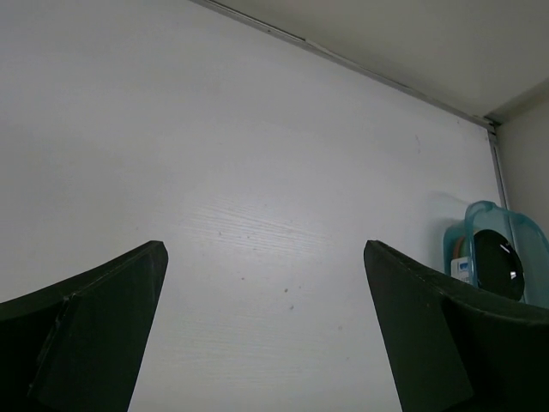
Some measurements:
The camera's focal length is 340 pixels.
> whether the bin at pixel column 489, row 209 is farther from the viewer than pixel column 106, row 72
Reply YES or NO.
YES
> Depth to pixel column 103, row 221, please.
42.8 cm
> What depth does the camera see pixel column 267, row 313 at?
48.2 cm
> Let me know the depth of pixel column 268, row 382.
45.4 cm
> quick q: pixel column 480, row 342 under 4 cm from the cam? Reply YES or NO.
NO
